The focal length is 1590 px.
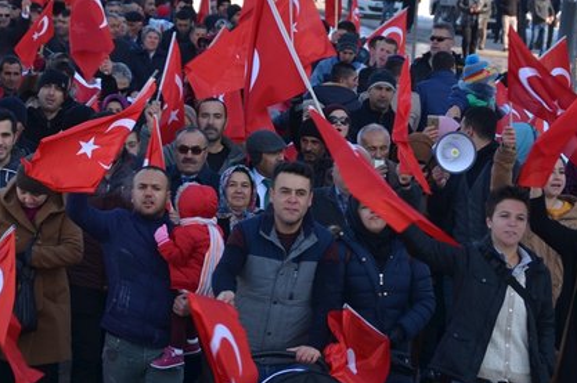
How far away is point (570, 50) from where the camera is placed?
16.7 metres

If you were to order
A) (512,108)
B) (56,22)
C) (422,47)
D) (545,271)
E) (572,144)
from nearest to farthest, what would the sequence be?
1. (545,271)
2. (572,144)
3. (512,108)
4. (56,22)
5. (422,47)

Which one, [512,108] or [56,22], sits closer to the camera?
[512,108]

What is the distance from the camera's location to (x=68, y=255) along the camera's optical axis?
281 inches

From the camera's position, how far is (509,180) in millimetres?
7422

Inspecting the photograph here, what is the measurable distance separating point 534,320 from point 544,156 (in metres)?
1.08

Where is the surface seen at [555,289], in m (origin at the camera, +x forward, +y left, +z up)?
(7.57, -1.26, -0.46)

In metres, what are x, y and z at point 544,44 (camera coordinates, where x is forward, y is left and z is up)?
(36.93, -5.94, 3.40)

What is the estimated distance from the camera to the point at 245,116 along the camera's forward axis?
9.78 meters

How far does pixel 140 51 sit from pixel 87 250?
7.29 metres

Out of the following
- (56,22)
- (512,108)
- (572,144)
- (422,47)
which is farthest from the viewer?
(422,47)

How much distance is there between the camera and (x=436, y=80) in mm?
11951

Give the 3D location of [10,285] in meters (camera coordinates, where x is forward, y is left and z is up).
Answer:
(6.95, 1.21, -0.41)

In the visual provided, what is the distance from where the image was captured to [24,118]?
8.67 m

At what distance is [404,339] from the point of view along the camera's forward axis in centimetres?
686

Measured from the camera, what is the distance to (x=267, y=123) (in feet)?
31.9

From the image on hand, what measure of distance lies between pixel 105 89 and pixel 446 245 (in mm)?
6259

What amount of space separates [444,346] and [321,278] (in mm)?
588

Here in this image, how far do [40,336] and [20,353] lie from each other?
0.45 feet

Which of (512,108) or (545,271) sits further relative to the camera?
(512,108)

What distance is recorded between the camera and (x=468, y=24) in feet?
105

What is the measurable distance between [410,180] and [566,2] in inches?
383

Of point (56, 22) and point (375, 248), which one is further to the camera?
point (56, 22)
